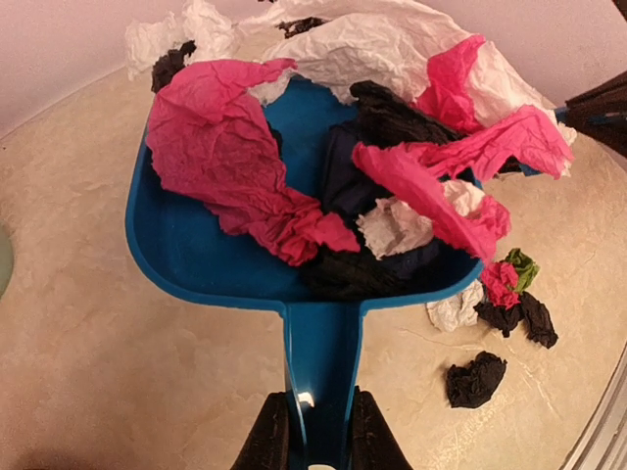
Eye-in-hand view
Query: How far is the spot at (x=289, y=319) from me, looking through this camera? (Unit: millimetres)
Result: Roughly 83 mm from the viewpoint.
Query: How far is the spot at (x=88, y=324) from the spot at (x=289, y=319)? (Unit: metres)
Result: It's about 0.25 m.
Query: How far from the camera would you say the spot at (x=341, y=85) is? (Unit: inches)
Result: Looks like 4 in.
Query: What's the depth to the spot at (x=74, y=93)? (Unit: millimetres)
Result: About 391 mm from the camera.
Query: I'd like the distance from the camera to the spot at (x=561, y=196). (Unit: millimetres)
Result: It's 352 mm away.
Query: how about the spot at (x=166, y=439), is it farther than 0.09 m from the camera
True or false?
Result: true
